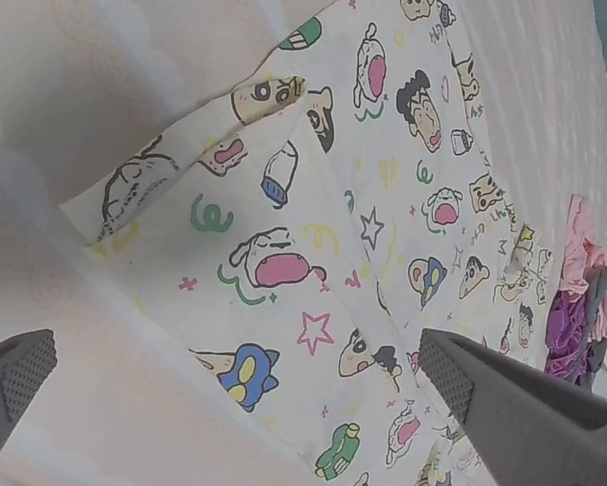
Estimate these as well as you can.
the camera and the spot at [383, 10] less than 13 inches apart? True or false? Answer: True.
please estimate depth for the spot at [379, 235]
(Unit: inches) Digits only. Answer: 10.7
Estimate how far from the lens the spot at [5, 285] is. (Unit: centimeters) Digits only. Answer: 12.7
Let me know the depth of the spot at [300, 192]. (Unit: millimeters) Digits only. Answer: 201
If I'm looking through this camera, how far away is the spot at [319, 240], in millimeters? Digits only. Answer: 216
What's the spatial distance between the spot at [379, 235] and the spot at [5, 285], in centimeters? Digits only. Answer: 22.2
